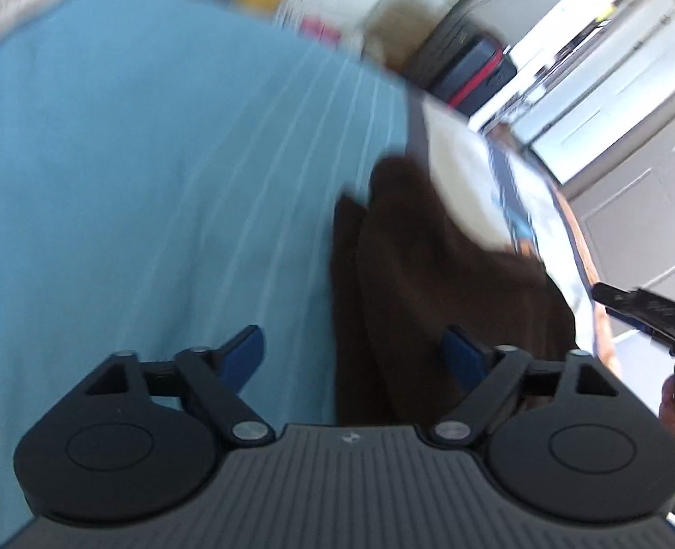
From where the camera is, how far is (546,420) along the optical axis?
0.058 meters

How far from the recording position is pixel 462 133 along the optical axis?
435mm

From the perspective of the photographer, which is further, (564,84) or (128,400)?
(564,84)

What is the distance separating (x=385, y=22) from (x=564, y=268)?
5.231 ft

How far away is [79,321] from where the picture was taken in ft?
0.420

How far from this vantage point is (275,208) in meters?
0.215

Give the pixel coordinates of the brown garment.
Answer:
[418,298]

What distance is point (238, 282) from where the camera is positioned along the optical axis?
0.181 meters

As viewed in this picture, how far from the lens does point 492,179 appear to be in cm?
40.7

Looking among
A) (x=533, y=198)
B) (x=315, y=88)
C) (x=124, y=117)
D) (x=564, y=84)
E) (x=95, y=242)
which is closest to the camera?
(x=95, y=242)

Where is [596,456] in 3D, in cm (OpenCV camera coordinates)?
(4.8, 3.5, 4.4)

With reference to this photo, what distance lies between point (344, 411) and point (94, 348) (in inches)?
4.83

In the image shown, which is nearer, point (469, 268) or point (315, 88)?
point (469, 268)

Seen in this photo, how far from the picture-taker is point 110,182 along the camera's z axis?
0.165 metres

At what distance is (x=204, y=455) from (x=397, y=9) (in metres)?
1.866

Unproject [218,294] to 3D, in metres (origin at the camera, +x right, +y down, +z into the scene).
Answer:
(-0.062, 0.011, 0.172)

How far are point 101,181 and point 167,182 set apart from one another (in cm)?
4.2

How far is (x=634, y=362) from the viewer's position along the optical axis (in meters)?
1.095
